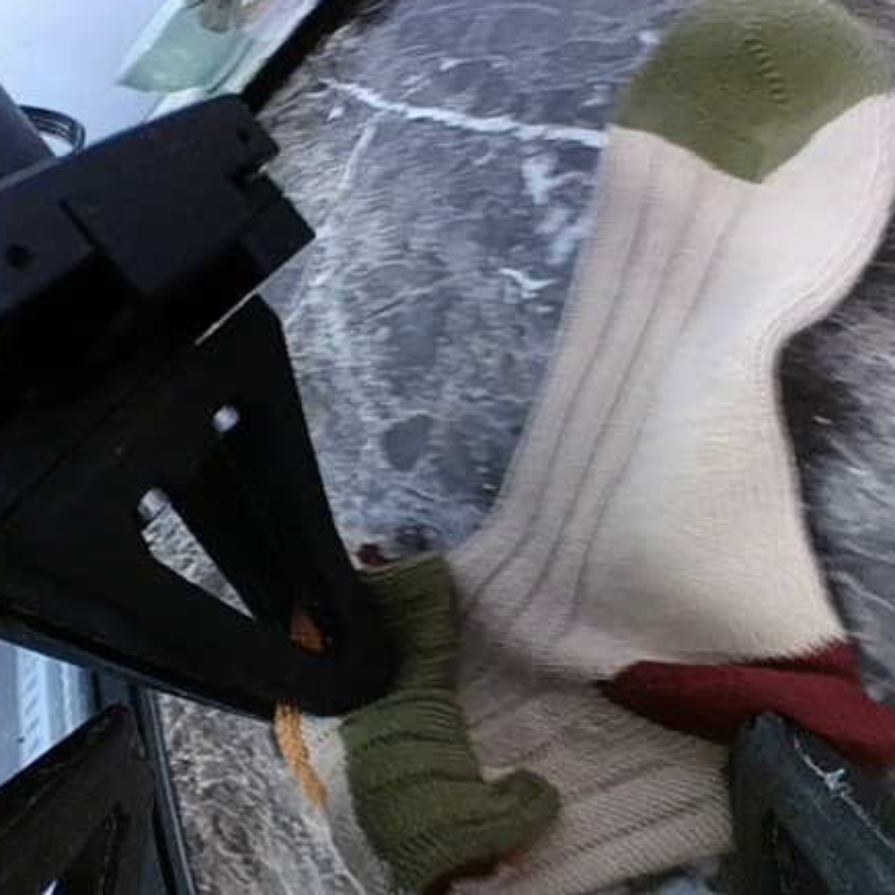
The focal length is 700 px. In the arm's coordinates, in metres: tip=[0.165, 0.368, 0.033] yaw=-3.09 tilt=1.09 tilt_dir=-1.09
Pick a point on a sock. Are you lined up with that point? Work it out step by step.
Sock: at (417, 822)
Going straight down, the gripper lands at: (546, 756)
Gap right in the image ≈ -0.016 m
Gap up in the image ≈ -0.011 m
Image right, in the arm's axes = (cos(yaw), sin(yaw)) = (cos(-3.09), sin(-3.09)) = (-0.999, -0.052)
Image up, in the arm's axes = (-sin(yaw), cos(yaw)) = (0.052, -0.999)
Move = gap right × image right + gap up × image up = -0.016 × (-0.999, -0.052) + (-0.011) × (0.052, -0.999) = (0.015, 0.012) m
Goal = tip + move = (0.165, 0.368) + (0.015, 0.012) = (0.180, 0.380) m
Distance to move = √(0.015² + 0.012²) = 0.019 m
Lined up (within 0.02 m)? 0.019 < 0.02, so yes
